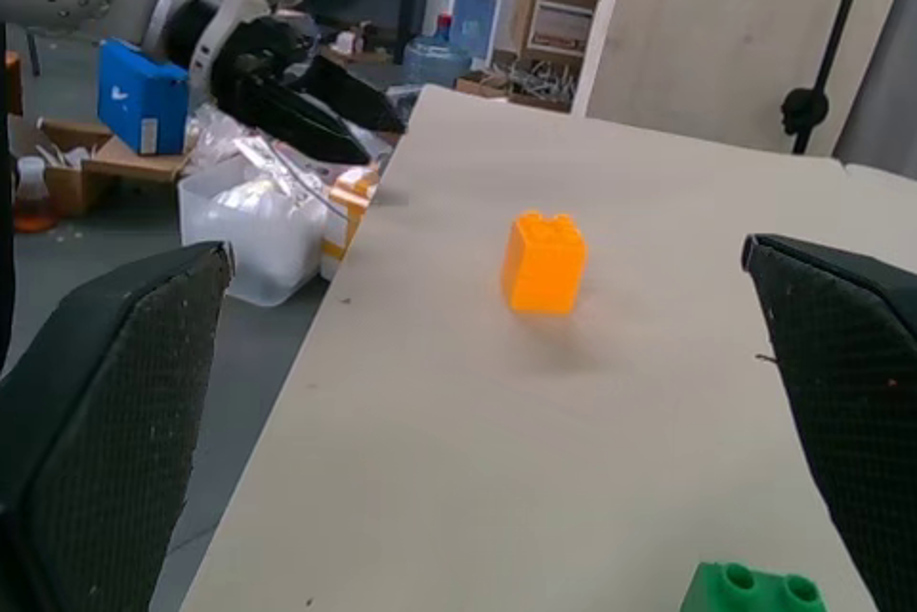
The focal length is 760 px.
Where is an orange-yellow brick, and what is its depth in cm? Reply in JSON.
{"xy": [543, 261], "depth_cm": 36.8}
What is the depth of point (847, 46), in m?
1.182
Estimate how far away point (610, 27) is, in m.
1.246
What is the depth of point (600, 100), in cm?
129.9
